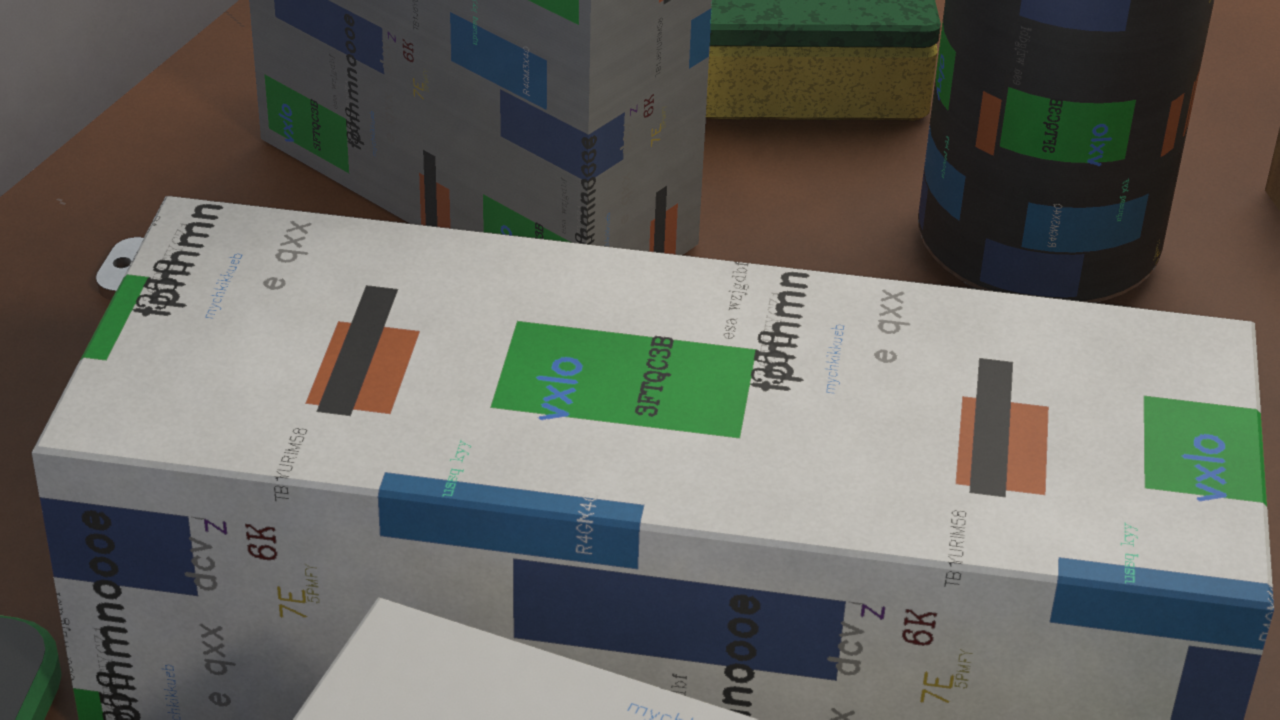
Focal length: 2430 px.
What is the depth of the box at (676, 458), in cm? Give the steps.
True span: about 19.2 cm
Endpoints: (33, 458), (1263, 458)
Span in the image = 1263 - 33 = 1230 px
Distance = focal length * true span / span in the image = 2430 * 19.2 / 1230 = 37.9 cm
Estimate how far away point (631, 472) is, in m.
0.38
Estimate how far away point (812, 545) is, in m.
0.36
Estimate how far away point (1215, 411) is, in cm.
39.1
